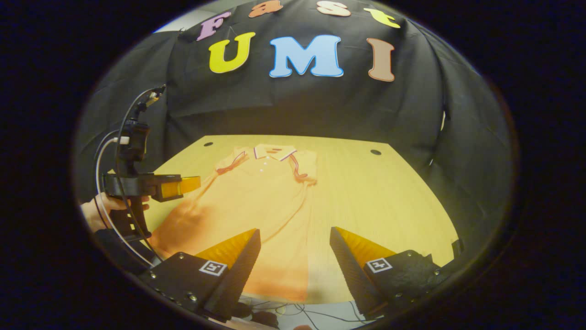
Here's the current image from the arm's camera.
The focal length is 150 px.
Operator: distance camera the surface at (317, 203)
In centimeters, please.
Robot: 35.0 centimeters
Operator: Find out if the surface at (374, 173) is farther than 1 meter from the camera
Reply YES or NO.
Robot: NO
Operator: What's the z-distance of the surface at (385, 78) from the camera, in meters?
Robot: 0.456 meters
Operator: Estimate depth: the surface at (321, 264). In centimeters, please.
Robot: 20.9 centimeters
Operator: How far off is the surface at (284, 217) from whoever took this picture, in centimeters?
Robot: 31.1 centimeters
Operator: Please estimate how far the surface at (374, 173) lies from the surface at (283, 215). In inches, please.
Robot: 13.7 inches
